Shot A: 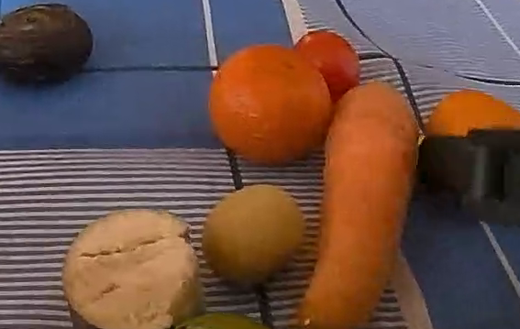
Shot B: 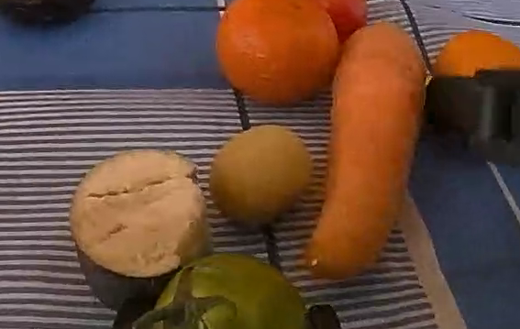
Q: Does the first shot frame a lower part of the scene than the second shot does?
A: no
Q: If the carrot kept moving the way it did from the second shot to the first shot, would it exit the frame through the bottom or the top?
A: the bottom
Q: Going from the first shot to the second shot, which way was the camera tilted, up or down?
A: down
